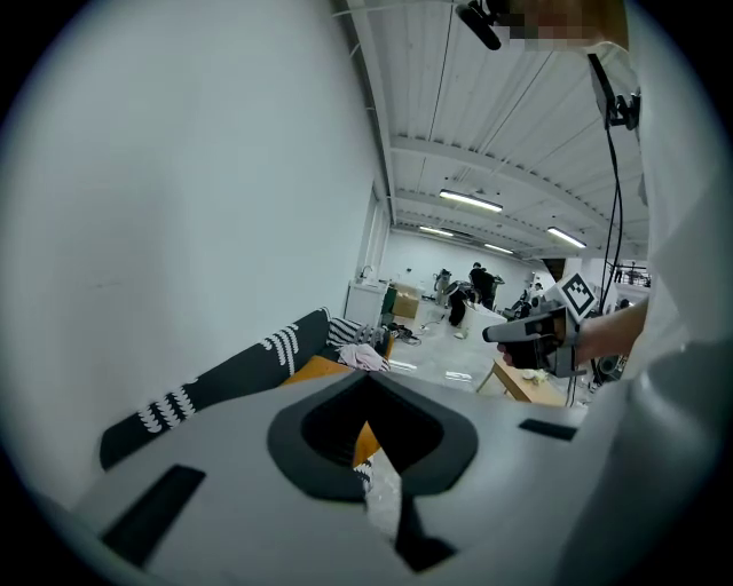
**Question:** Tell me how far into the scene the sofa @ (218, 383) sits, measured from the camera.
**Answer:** About 0.49 m.

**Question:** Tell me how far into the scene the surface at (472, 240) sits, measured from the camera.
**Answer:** About 4.61 m.

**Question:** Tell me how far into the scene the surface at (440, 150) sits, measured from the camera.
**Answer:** About 1.71 m.

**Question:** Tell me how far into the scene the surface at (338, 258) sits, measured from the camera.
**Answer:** About 1.68 m.

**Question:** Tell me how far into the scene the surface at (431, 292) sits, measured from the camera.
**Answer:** About 4.92 m.

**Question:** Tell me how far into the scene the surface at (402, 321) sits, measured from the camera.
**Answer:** About 3.60 m.

